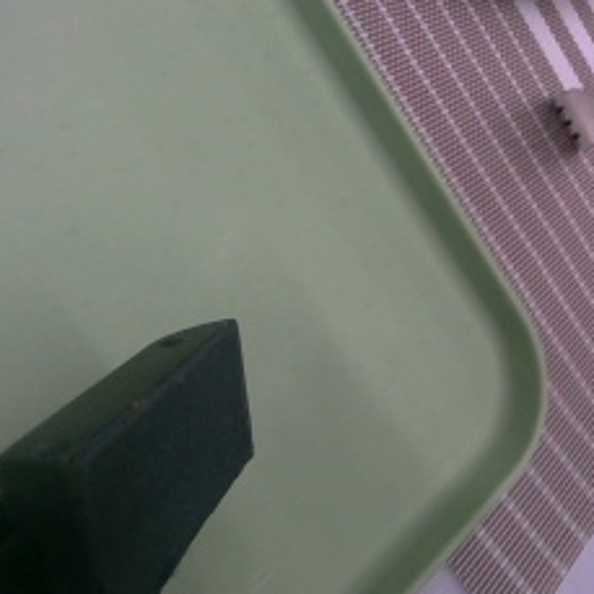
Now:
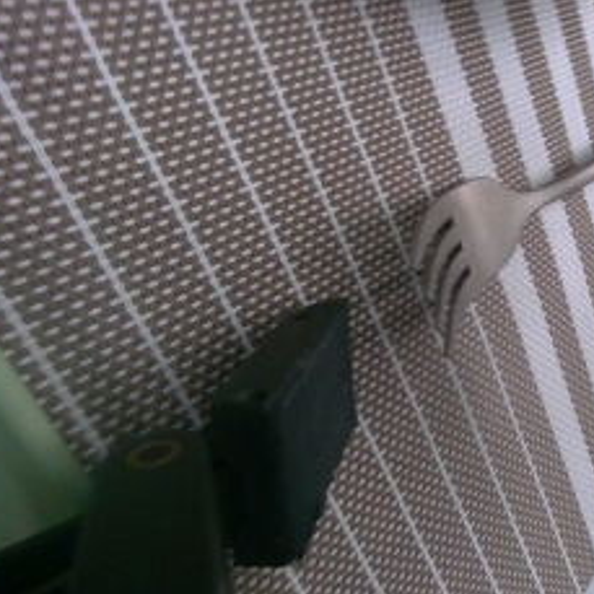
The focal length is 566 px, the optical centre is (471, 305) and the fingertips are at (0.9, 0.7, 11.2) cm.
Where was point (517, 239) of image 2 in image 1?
out of view
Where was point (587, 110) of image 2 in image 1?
out of view
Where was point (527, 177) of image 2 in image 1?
out of view
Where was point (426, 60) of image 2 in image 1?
[528, 24]
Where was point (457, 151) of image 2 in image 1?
[559, 75]
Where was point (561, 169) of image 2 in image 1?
out of view
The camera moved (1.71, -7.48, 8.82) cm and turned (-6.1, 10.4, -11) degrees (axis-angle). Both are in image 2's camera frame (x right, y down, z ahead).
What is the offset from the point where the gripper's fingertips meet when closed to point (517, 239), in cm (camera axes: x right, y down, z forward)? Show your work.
Same point in image 1: out of view, so can't triangulate
Depth by eye ≈ 14.1 cm
Right of the camera = (x − centre x) × depth ÷ focal length = (517 − 471) × 14.1 ÷ 566 = 1.1 cm
Down from the camera = (y − centre y) × depth ÷ focal length = (239 − 305) × 14.1 ÷ 566 = -1.6 cm
Offset = (right, down, depth) − fingertips = (1.1, -1.6, 14.1) − (0.9, 0.7, 11.2) = (0.2, -2.3, 2.9) cm
Between the fingers? no
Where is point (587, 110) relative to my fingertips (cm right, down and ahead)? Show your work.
Same point in image 1: out of view, so can't triangulate
Depth by eye ≈ 16.5 cm
Right of the camera = (x − centre x) × depth ÷ focal length = (587 − 471) × 16.5 ÷ 566 = 3.4 cm
Down from the camera = (y − centre y) × depth ÷ focal length = (110 − 305) × 16.5 ÷ 566 = -5.7 cm
Offset = (right, down, depth) − fingertips = (3.4, -5.7, 16.5) − (0.9, 0.7, 11.2) = (2.5, -6.4, 5.3) cm
Between the fingers? no
